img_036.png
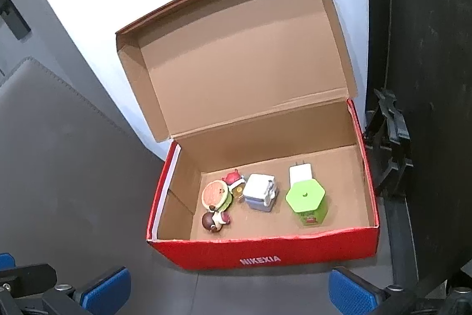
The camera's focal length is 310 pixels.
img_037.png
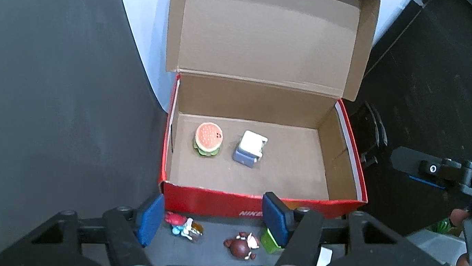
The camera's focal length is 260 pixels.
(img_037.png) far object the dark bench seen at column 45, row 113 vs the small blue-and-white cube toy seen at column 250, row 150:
The small blue-and-white cube toy
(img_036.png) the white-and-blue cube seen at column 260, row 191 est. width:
5 cm
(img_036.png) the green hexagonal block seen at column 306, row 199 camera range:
43 cm
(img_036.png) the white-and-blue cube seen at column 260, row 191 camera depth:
48 cm
